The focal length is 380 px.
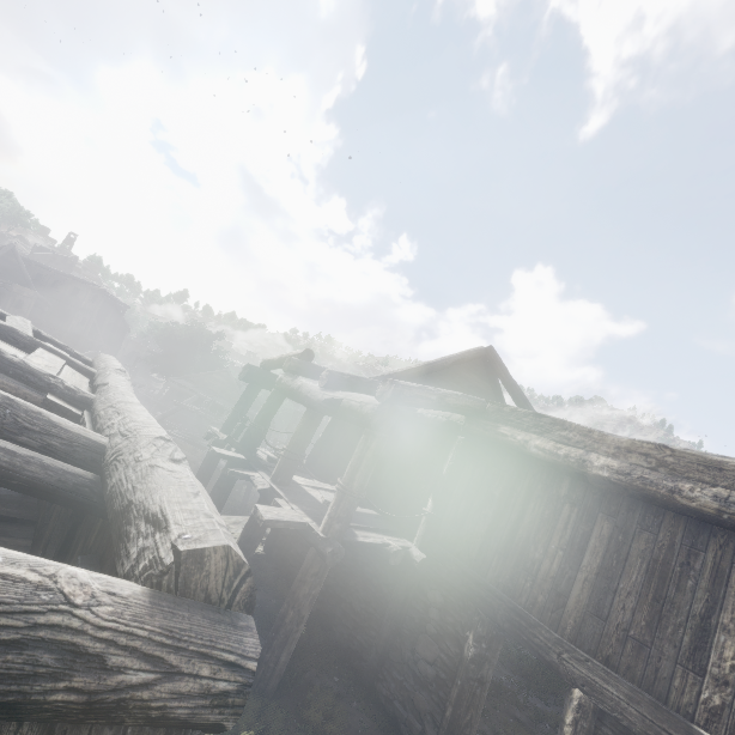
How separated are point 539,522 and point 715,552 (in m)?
2.06

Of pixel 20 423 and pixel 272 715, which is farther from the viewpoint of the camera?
pixel 272 715

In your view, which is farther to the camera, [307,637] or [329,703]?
[307,637]

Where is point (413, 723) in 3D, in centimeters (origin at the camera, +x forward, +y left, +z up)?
(585, -71, -551)

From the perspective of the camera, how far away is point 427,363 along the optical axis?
12867 millimetres

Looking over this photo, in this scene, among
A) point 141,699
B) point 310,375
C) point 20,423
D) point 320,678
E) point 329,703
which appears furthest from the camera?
point 310,375

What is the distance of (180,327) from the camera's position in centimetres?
5402

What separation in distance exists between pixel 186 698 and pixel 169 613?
12.2 inches

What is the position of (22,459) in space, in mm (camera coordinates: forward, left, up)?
(2613, 2332, -625)

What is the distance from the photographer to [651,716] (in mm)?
4083

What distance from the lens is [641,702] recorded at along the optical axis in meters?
4.19

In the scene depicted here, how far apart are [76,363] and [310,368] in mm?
5056

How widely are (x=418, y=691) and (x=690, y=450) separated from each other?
5423 mm

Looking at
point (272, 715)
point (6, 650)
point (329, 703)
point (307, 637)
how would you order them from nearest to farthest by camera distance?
point (6, 650)
point (272, 715)
point (329, 703)
point (307, 637)

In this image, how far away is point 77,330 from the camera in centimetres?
4299

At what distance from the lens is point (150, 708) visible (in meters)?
1.39

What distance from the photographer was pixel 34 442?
2.83 metres

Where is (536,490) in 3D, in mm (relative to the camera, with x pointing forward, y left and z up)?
(6120, -2732, -1992)

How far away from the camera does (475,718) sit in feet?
17.9

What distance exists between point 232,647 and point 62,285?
53520 mm

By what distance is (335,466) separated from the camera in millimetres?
10340

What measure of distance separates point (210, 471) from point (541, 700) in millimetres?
10284
